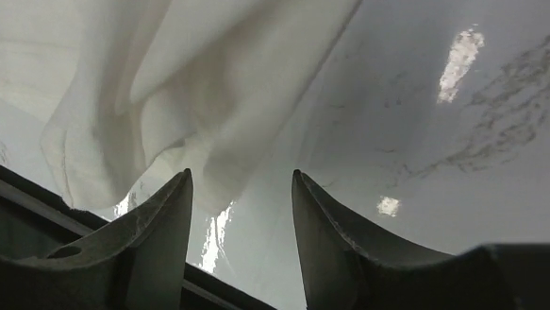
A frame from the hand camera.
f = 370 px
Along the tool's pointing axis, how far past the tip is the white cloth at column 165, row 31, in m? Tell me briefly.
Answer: Something like 0.051 m.
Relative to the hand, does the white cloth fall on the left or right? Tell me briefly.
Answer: Left, I think.
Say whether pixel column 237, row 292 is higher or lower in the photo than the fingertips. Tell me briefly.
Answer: Pixel column 237, row 292 is lower in the photo.
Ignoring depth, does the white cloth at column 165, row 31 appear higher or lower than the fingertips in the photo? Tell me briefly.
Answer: The white cloth at column 165, row 31 is higher in the photo.
